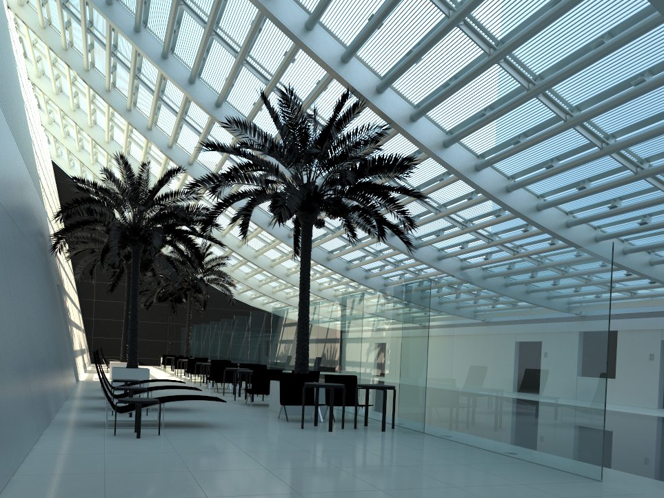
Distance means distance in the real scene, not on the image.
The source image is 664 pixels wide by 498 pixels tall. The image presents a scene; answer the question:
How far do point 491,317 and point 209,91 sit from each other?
42.7 ft

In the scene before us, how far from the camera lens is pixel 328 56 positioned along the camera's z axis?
1348 cm

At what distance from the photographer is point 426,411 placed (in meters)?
9.93

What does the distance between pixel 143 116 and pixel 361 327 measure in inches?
597

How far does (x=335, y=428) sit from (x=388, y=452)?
2.49 m

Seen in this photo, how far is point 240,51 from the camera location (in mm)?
15607

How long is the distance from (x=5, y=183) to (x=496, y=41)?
8666 millimetres

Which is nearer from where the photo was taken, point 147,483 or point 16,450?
point 147,483

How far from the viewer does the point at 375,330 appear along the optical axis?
12.2 meters

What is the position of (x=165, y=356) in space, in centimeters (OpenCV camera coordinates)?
(-952, 612, 3388)

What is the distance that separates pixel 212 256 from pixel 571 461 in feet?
103

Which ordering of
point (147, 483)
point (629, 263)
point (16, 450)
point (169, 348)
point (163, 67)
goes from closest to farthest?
point (147, 483), point (16, 450), point (629, 263), point (163, 67), point (169, 348)

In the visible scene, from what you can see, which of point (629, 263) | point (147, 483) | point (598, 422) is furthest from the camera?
point (629, 263)

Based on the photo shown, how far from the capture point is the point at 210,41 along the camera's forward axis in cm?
1694

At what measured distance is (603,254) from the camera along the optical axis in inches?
269

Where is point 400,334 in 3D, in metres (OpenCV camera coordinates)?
(1.29, 1.58, 11.16)

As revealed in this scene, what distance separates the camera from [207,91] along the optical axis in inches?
740

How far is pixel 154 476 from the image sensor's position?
5560 mm

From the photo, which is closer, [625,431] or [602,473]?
[602,473]

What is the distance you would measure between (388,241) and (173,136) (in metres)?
9.02

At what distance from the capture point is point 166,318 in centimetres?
4122

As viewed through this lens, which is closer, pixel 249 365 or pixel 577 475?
pixel 577 475

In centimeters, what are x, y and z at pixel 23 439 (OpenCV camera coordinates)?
(-338, 206, 629)
